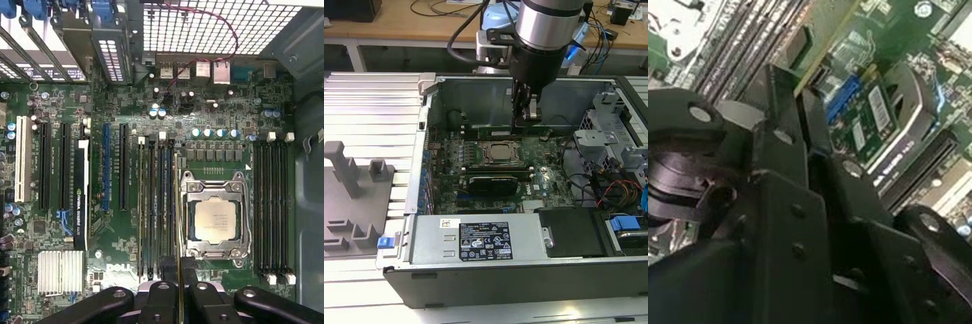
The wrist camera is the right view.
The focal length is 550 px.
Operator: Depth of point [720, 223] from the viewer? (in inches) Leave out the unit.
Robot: 4.4
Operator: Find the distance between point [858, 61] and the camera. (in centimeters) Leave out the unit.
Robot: 28.3
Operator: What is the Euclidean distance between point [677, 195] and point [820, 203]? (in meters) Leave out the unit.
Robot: 0.029
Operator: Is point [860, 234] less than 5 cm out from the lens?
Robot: no
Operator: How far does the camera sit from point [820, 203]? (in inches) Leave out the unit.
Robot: 4.0
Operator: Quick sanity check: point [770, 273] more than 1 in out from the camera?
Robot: yes
